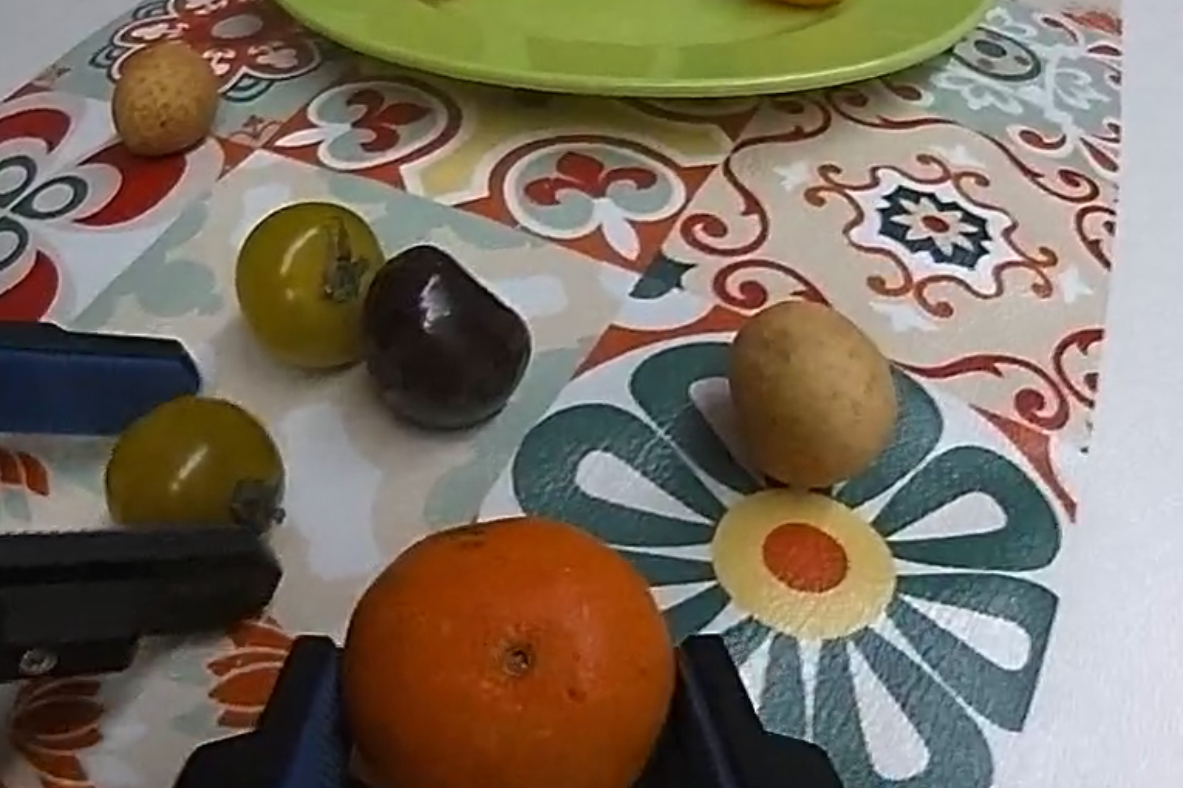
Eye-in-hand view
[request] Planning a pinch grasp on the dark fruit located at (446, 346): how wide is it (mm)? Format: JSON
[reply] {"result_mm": 29}
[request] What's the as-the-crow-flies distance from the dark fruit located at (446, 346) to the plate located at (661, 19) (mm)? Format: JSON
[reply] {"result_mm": 138}
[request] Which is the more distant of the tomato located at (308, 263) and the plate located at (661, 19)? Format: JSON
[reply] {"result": "plate"}
